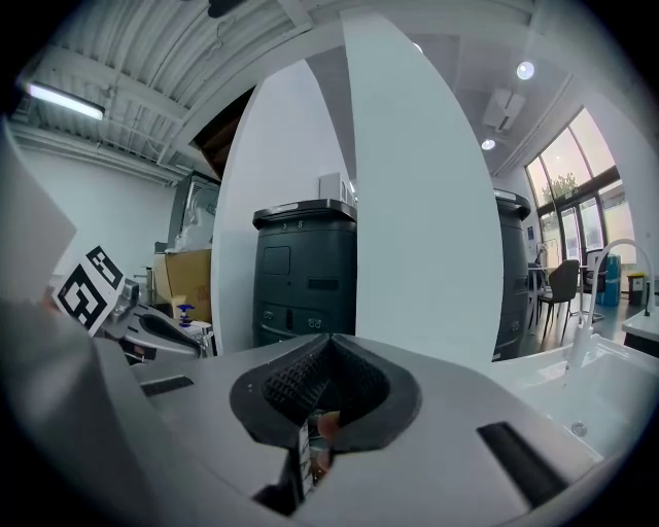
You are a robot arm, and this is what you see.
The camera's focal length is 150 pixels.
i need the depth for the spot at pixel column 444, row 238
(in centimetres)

The camera is 18.1 centimetres from the spot at pixel column 444, row 238.

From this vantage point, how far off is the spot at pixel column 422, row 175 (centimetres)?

The spot at pixel column 422, row 175 sits about 19.3 centimetres away.

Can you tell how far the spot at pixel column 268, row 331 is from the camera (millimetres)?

Roughly 665 millimetres from the viewpoint.

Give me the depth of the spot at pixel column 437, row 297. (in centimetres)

Close to 18.0 centimetres.

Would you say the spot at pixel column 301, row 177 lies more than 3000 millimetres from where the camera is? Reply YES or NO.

NO

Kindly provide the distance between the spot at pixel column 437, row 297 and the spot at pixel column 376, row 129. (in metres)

Looks like 0.289 metres.

